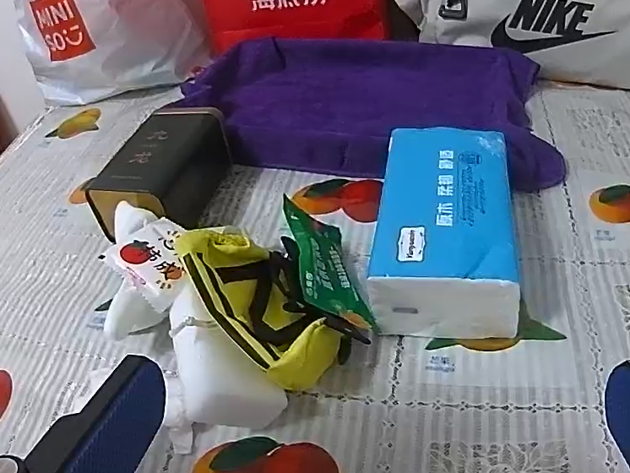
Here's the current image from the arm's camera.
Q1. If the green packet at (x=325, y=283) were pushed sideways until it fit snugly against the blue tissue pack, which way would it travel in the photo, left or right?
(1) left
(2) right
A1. (2)

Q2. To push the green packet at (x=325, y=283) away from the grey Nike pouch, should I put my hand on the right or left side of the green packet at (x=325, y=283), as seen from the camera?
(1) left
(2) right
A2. (2)

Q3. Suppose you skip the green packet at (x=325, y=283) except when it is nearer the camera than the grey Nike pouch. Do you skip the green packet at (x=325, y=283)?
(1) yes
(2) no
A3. (2)

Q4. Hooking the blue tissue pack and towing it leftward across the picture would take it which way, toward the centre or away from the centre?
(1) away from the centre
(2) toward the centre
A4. (2)

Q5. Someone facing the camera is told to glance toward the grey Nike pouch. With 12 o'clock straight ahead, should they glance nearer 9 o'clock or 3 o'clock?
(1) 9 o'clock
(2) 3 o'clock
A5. (1)

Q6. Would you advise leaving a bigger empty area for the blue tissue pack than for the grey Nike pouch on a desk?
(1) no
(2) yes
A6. (1)

